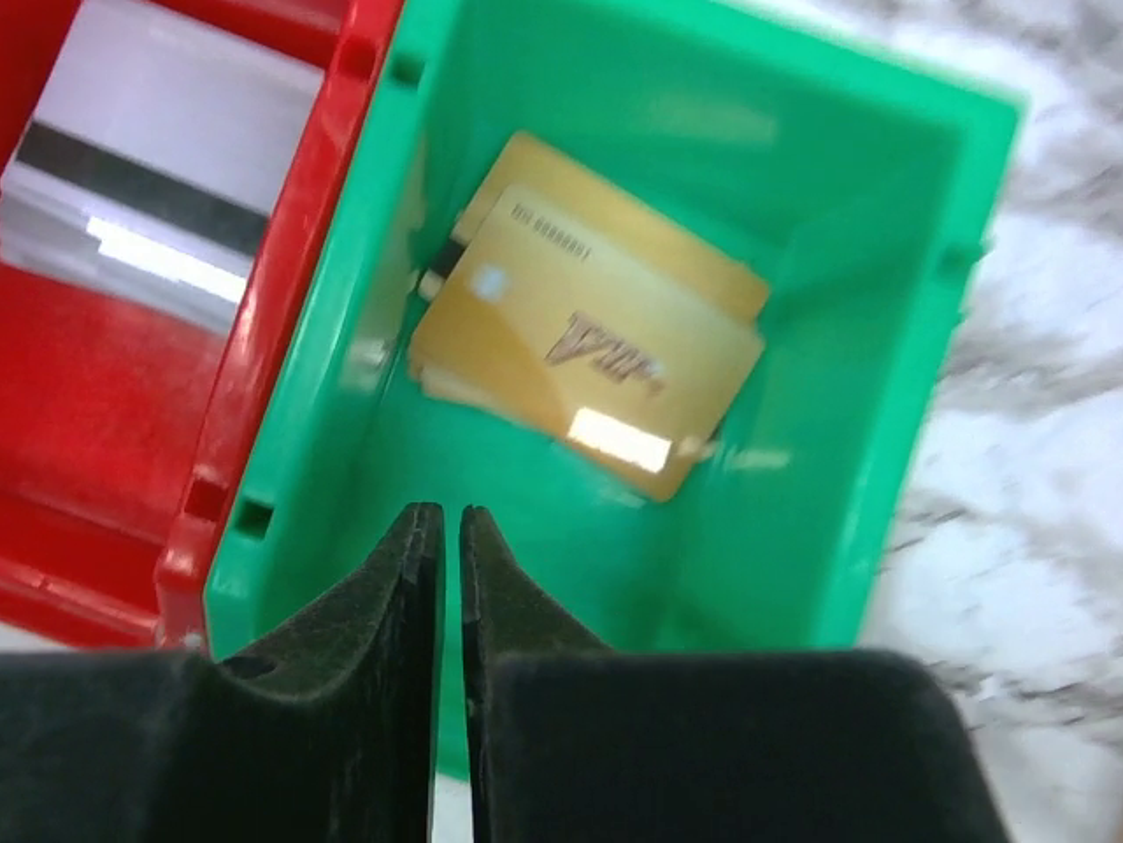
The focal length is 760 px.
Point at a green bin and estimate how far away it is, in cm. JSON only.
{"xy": [822, 157], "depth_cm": 17.8}
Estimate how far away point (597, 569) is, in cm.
21.8
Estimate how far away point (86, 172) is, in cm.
20.2
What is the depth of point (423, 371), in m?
0.218
